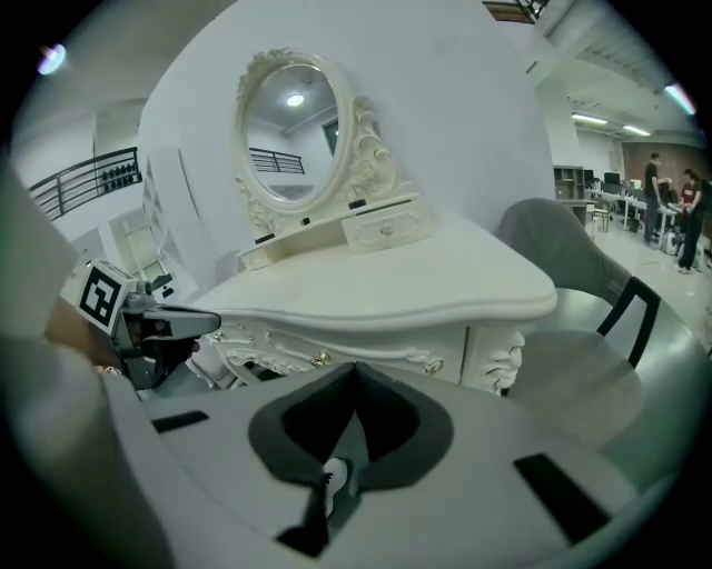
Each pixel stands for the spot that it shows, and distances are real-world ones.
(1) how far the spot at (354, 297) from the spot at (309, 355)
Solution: 15.8 cm
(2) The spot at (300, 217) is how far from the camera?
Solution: 58.1 cm
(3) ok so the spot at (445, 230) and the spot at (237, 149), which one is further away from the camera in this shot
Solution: the spot at (237, 149)
